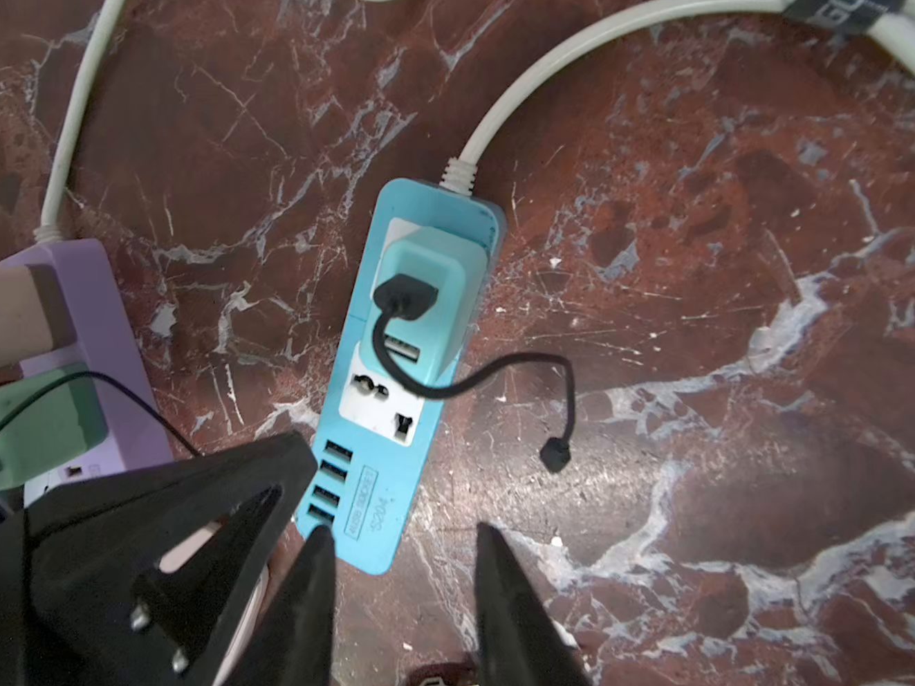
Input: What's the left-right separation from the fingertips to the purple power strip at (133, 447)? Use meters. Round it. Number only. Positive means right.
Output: -0.15
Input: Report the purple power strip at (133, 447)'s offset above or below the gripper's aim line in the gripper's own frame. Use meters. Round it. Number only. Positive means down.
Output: 0.10
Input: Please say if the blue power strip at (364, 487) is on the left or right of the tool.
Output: left
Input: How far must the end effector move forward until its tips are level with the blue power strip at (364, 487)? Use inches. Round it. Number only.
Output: 3
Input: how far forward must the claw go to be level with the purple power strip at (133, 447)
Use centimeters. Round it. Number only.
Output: 12
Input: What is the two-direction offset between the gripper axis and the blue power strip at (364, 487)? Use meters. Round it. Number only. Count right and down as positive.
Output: -0.02, 0.08
